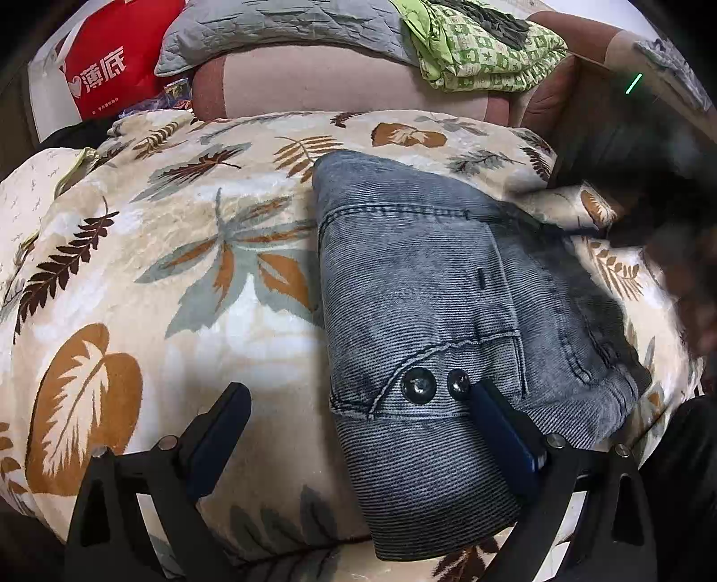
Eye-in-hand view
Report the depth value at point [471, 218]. 0.15 m
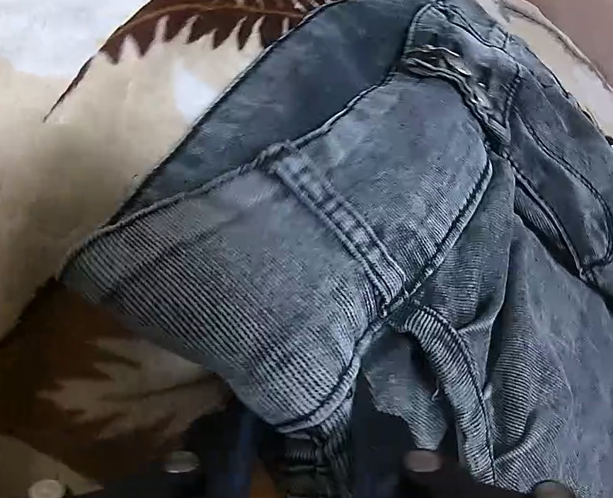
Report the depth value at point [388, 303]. 0.11 m
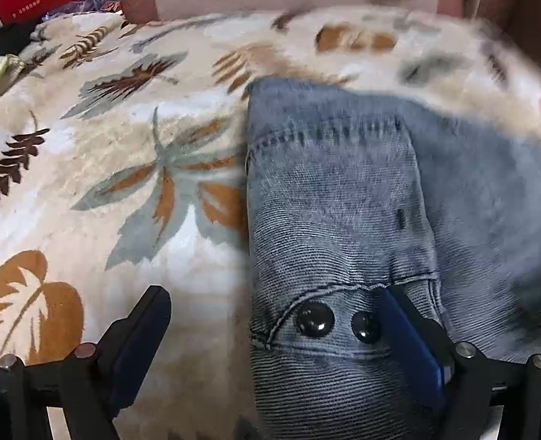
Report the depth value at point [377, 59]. 0.32 m
